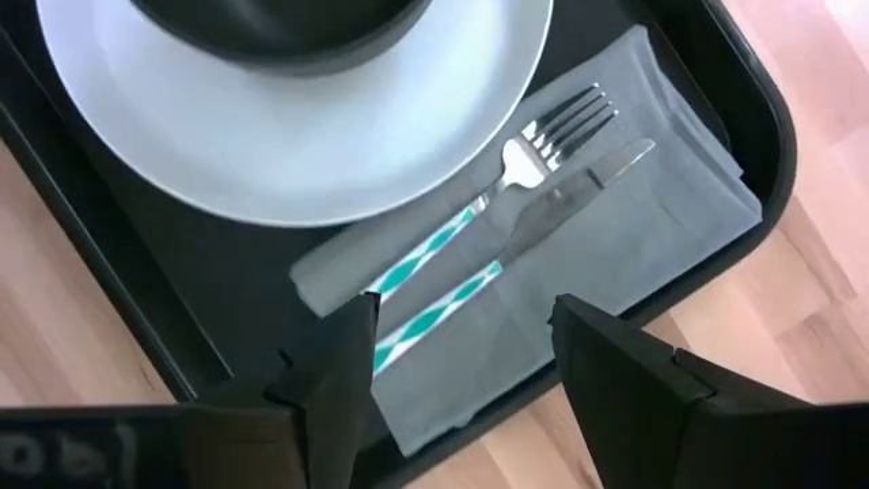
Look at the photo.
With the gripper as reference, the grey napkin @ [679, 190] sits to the right.
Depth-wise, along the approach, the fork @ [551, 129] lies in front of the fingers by 150 millimetres.
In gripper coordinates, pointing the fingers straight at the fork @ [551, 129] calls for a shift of 54 millimetres to the right and 29 millimetres up.
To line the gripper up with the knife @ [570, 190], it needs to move 65 millimetres to the right.
